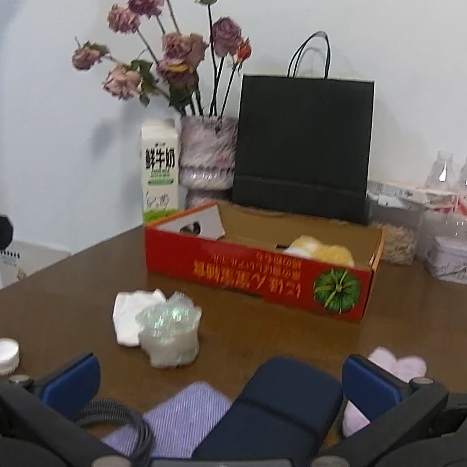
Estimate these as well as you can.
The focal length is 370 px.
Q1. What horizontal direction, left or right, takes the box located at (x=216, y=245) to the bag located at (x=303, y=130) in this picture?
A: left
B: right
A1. B

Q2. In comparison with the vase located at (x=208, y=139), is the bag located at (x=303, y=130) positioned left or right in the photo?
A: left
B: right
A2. B

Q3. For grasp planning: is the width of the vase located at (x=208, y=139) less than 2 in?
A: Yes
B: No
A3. B

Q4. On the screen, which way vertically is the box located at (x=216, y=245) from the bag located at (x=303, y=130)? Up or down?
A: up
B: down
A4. B

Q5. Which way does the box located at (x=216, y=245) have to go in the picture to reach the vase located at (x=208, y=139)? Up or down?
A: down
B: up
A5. B

